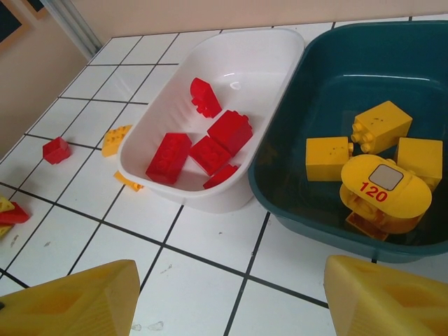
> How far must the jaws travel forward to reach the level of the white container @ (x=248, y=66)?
353 mm.
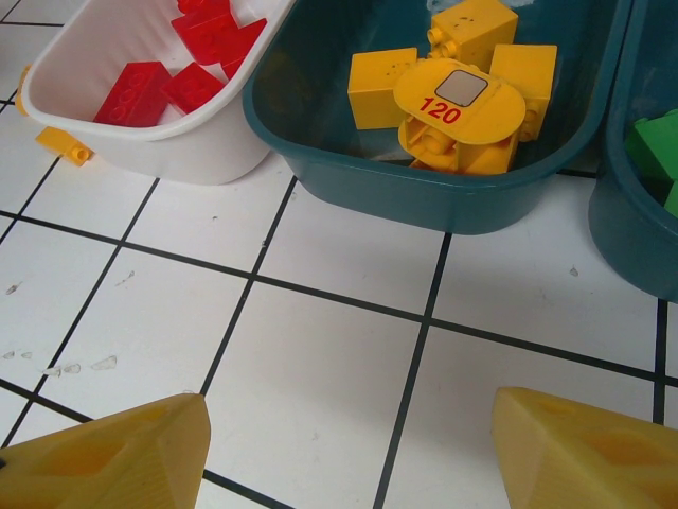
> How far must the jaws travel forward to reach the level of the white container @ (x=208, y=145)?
160 mm.
